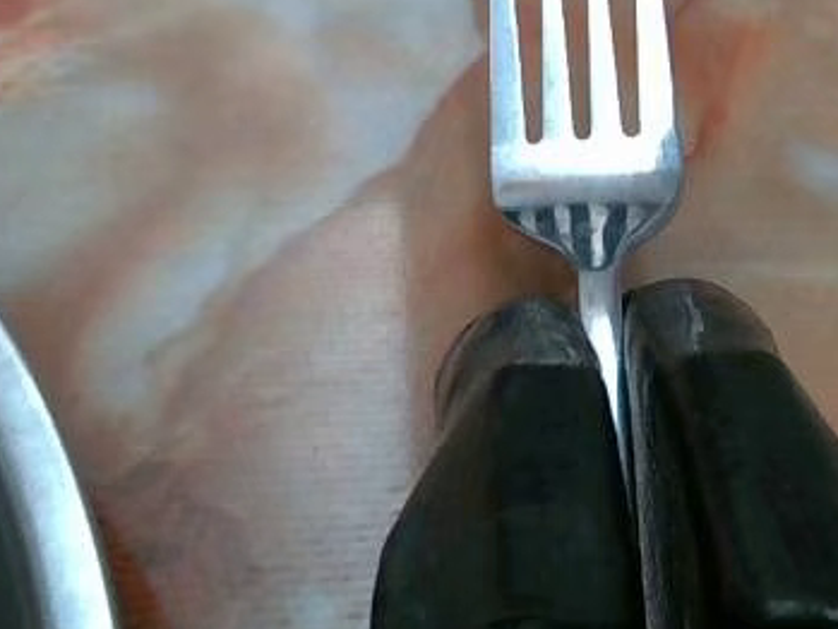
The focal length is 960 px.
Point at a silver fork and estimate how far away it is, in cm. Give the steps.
Pixel: (594, 193)
Edge pixels: (491, 165), (680, 165)
Size in pixels = 680 - 491 = 189 px
True size ≈ 2.5 cm
Depth = focal length * true size / size in pixels = 960 * 2.5 / 189 = 12.7 cm
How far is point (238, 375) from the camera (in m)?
0.121
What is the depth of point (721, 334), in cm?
8.7
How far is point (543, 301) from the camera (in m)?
0.105
